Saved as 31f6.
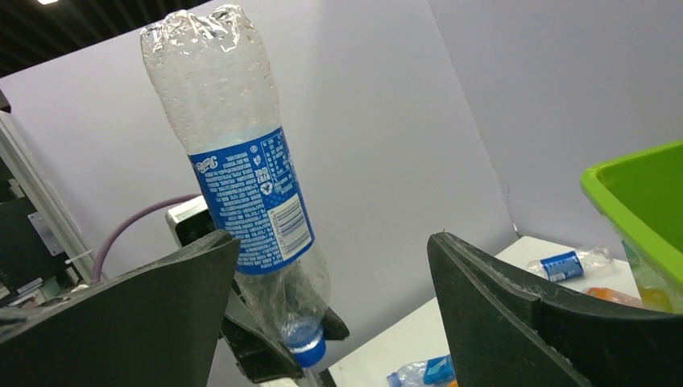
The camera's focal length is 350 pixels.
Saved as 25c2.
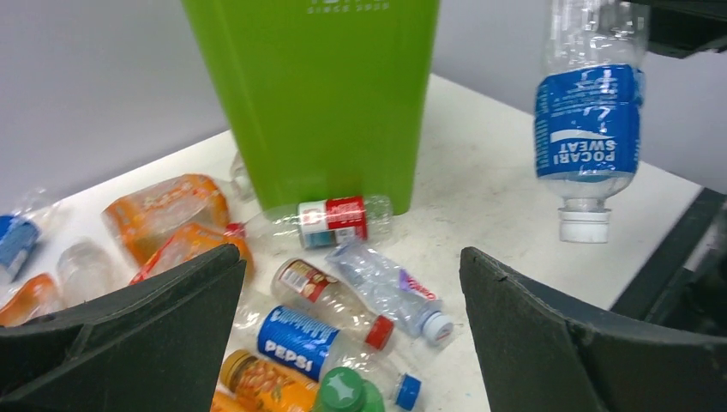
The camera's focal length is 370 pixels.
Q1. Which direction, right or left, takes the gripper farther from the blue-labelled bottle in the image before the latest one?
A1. right

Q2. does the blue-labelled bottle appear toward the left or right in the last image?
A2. right

